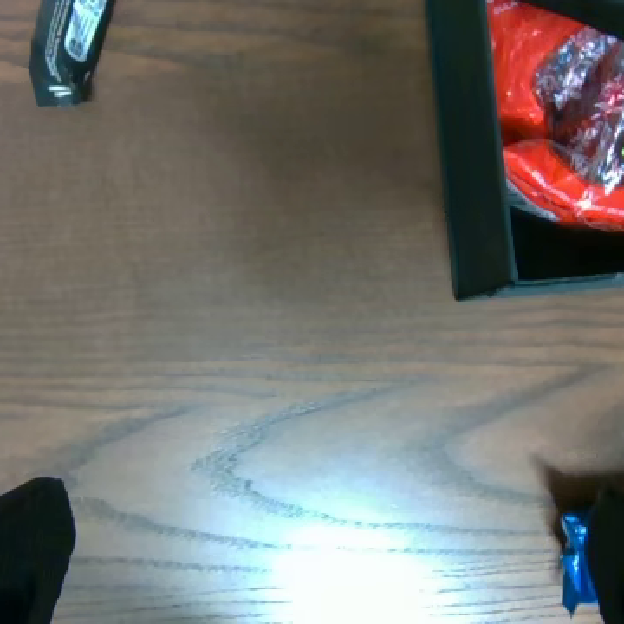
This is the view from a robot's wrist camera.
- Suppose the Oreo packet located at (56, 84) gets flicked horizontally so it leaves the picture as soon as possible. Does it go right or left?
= left
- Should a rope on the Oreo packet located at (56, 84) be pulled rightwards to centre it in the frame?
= yes
